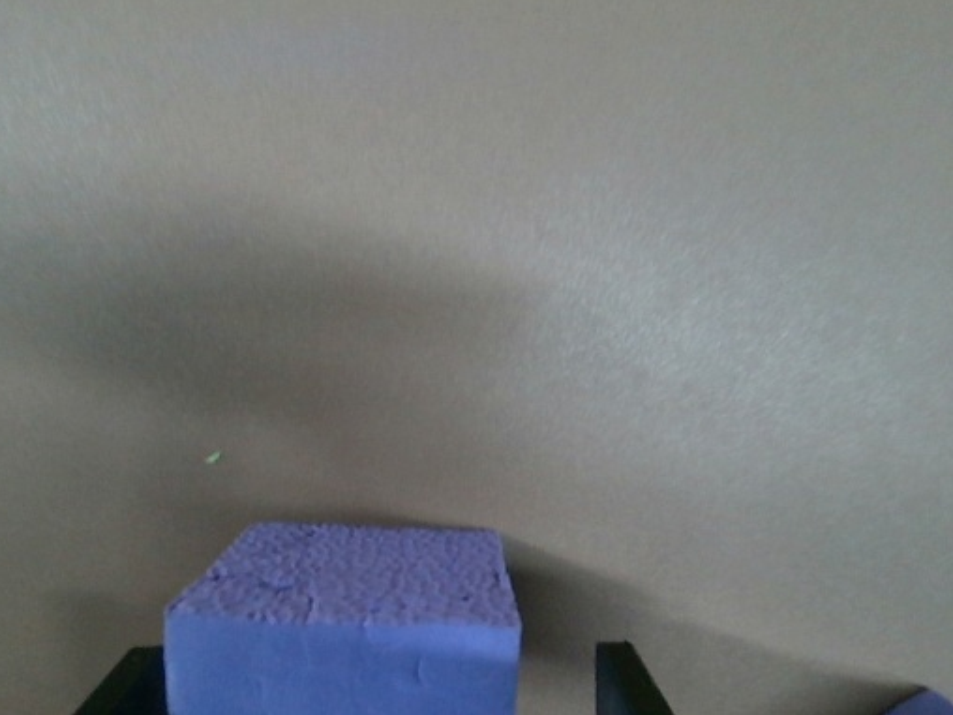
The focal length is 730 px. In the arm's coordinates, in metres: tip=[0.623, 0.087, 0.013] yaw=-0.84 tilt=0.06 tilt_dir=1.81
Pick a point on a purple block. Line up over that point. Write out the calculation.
Purple block: pixel (344, 678)
Going straight down, the gripper lands at: (384, 654)
Offset right in the image ≈ -0.002 m
Offset up in the image ≈ 0.017 m (measured in the arm's xy plane; from this camera angle, the point appears below the landing spot)
Image right, in the arm's axes = (cos(yaw), sin(yaw)) = (cos(-0.84), sin(-0.84)) = (0.667, -0.745)
Image up, in the arm's axes = (-sin(yaw), cos(yaw)) = (0.745, 0.667)
Move = offset right × image right + offset up × image up = -0.002 × (0.667, -0.745) + 0.017 × (0.745, 0.667) = (0.011, 0.013) m
Goal = tip + move = (0.623, 0.087) + (0.011, 0.013) = (0.634, 0.100) m
Length of the move = √(0.011² + 0.013²) = 0.017 m
Lined up before the move (within 0.02 m)? 0.017 < 0.02, so yes
